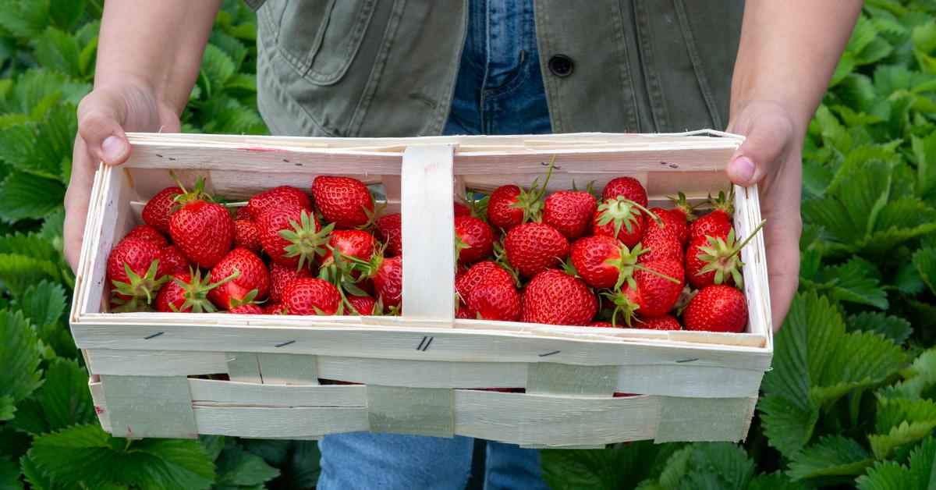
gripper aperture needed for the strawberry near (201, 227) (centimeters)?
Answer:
3.6 cm
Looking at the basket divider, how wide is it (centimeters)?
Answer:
2.6 cm
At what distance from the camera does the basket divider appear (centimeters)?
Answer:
70.8 cm
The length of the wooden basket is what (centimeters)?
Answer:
37.3 cm
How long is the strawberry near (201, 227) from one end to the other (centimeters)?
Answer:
5.6 cm
